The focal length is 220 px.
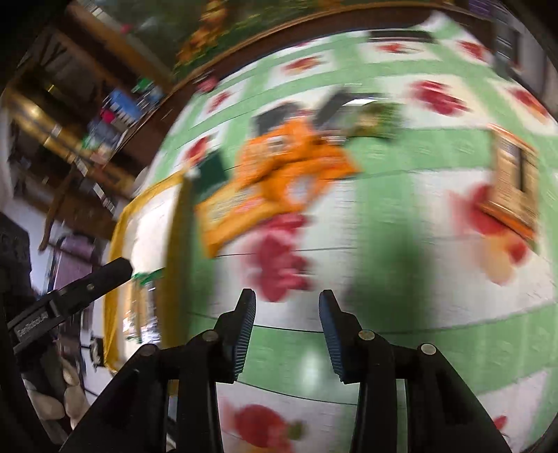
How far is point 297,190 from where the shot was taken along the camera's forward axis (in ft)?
0.650

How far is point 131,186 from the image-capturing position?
1.693 meters

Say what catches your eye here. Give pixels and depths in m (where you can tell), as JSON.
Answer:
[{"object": "single cracker pack", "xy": [513, 174]}, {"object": "yellow-orange packet", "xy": [237, 208], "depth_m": 0.214}]

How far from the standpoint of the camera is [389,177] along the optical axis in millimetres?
173

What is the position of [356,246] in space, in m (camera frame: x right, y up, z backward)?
(0.058, -0.005, -0.165)

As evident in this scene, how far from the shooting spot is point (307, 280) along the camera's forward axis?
0.173m

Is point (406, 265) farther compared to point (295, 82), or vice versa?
point (295, 82)

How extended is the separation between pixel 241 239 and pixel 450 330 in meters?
0.208

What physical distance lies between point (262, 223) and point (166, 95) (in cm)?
148.9

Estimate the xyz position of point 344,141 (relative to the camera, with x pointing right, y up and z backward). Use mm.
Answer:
(64, 104, -206)

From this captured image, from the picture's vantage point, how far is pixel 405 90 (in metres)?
0.200

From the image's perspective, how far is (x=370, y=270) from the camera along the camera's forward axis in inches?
6.05

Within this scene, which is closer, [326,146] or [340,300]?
[340,300]

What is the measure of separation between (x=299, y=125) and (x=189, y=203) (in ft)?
0.561

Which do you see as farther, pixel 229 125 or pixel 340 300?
pixel 229 125

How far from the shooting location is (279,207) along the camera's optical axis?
202mm

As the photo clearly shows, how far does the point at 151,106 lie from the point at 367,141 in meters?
1.563

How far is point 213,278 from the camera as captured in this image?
219 millimetres
